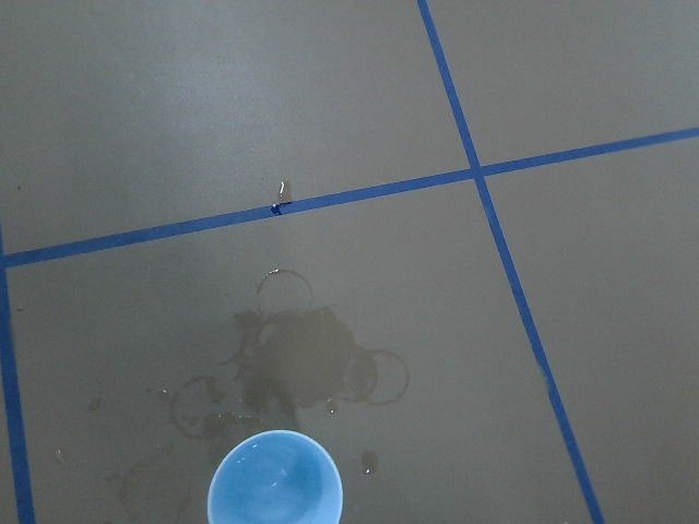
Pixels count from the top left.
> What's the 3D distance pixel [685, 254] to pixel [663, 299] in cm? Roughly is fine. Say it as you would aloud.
six centimetres
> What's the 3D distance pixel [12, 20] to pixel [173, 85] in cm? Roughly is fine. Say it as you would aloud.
fourteen centimetres
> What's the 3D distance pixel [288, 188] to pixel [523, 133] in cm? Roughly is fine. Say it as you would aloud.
twenty-three centimetres
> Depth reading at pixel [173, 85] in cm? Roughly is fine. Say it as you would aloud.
forty-three centimetres
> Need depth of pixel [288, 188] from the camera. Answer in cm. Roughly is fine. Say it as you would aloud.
forty-three centimetres
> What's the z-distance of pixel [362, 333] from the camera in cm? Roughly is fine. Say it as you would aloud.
forty-one centimetres
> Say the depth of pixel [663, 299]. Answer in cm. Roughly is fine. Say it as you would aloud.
forty-seven centimetres
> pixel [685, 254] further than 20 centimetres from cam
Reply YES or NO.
YES
